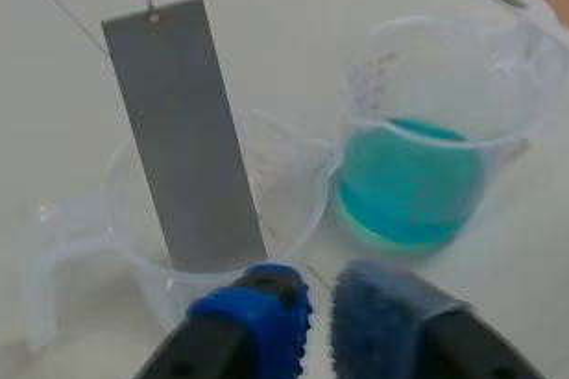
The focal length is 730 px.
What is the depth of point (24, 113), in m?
0.431
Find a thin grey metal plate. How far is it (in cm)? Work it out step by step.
Pixel: (163, 48)
Edge pixels: (152, 11), (218, 271)
Apparent size = sqrt((218 - 152)**2 + (271 - 11)**2) = 268 px
Real size ~ 11.8 cm
Depth = focal length * real size / apparent size = 730 * 11.8 / 268 = 32.1 cm
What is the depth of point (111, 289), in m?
0.365
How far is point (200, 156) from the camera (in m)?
0.326
